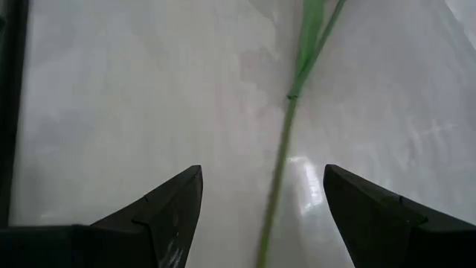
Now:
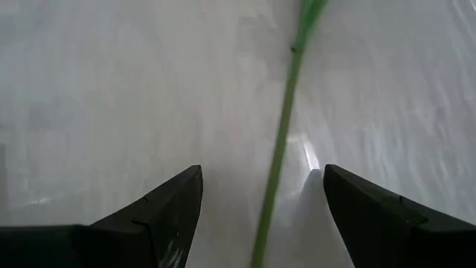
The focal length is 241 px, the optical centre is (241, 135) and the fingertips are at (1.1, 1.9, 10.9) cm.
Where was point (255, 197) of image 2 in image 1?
[257, 208]
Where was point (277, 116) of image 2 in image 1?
[277, 139]
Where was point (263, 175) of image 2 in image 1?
[264, 191]
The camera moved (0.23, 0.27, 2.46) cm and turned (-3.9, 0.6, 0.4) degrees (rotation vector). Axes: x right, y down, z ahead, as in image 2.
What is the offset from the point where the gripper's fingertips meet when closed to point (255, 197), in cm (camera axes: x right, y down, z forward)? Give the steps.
In image 1: (257, 208)
Lens distortion: small
With the camera's turn undone = (257, 208) rotated by (3.9, -0.6, -0.4) degrees = (255, 190)
Shift in y = 190 - 197 = -7 px, too small to triangulate
Depth ~ 11.6 cm
Right of the camera = (x - centre x) * depth / focal length = (255 - 241) * 11.6 / 241 = 0.7 cm
Down from the camera = (y - centre y) * depth / focal length = (197 - 135) * 11.6 / 241 = 3.0 cm
From the fingertips = (right, down, depth) - fingertips = (0.7, 3.0, 11.6) - (1.1, 1.9, 10.9) = (-0.4, 1.1, 0.7) cm
Between the fingers? maybe
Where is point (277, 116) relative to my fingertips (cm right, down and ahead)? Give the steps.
In image 1: (277, 139)
Lens distortion: small
With the camera's turn undone = (277, 139) rotated by (3.9, -0.6, -0.4) degrees = (274, 122)
Shift in y = 122 - 116 = 6 px, too small to triangulate
Depth ~ 12.6 cm
Right of the camera = (x - centre x) * depth / focal length = (277 - 241) * 12.6 / 241 = 1.9 cm
Down from the camera = (y - centre y) * depth / focal length = (116 - 135) * 12.6 / 241 = -1.0 cm
From the fingertips = (right, down, depth) - fingertips = (1.9, -1.0, 12.6) - (1.1, 1.9, 10.9) = (0.8, -2.9, 1.7) cm
Between the fingers? no
